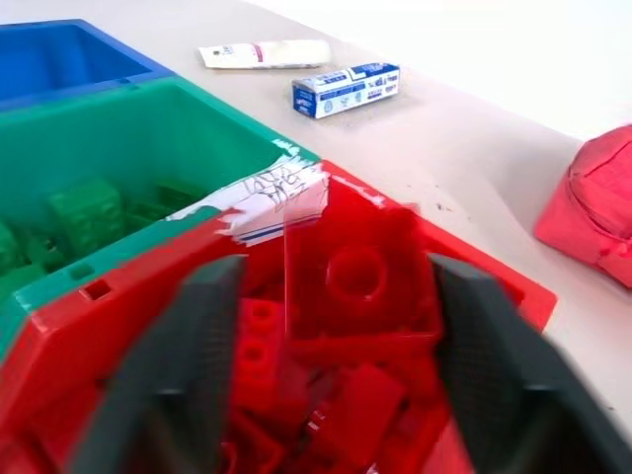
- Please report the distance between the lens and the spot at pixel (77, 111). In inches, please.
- approximately 8.0 in
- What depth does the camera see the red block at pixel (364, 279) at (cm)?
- approximately 9.8 cm
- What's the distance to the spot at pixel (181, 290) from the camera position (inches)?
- approximately 3.3 in
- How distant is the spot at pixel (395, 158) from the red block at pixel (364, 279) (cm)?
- approximately 29.5 cm
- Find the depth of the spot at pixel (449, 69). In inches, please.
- approximately 21.0 in
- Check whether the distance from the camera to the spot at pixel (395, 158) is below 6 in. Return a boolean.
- false
